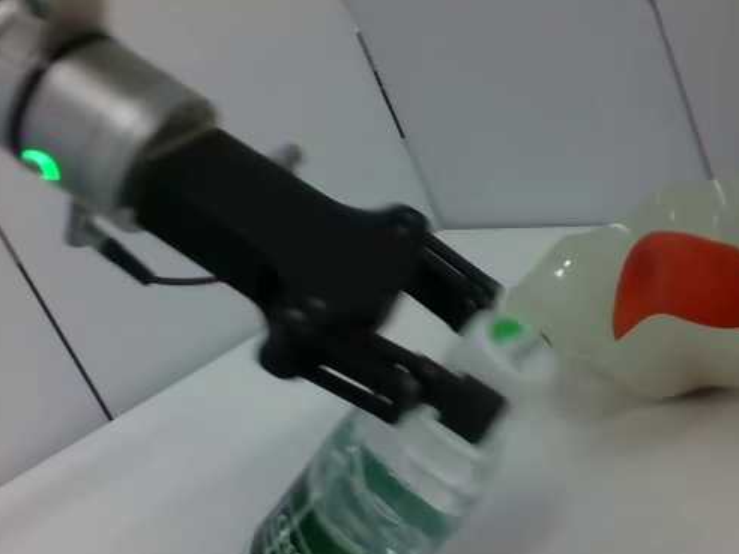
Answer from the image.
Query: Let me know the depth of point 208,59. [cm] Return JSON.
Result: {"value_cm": 87.1}
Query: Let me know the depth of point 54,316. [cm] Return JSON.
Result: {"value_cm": 83.2}
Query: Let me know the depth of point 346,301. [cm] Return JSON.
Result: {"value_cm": 29.1}
